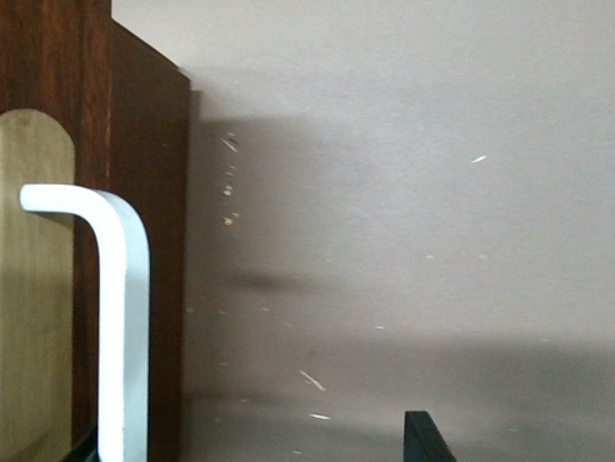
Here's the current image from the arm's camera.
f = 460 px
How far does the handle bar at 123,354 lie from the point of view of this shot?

Maybe 0.115 m.

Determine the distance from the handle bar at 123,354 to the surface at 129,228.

The distance is about 0.032 m.

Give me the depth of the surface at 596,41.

It's about 0.228 m away.

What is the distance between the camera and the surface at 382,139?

0.253 m from the camera.

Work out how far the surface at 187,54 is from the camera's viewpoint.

Roughly 0.283 m from the viewpoint.

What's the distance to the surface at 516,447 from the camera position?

0.234 m.

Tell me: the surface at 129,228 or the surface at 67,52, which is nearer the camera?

The surface at 129,228, it seems.

